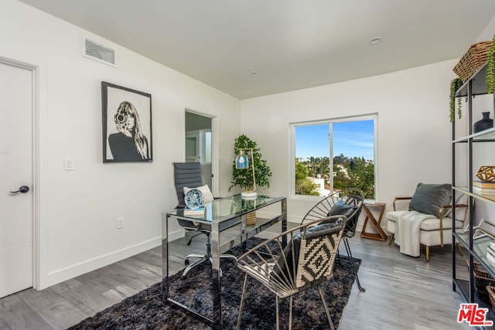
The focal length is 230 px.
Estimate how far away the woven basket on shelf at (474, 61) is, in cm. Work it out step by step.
Endpoints: (456, 75), (491, 40)
Physical span ~ 34.4 cm
Span in the image = sqrt((491 - 456)**2 + (75 - 40)**2) = 49 px
Depth = focal length * physical span / span in the image = 230 * 34.4 / 49 = 161.5 cm
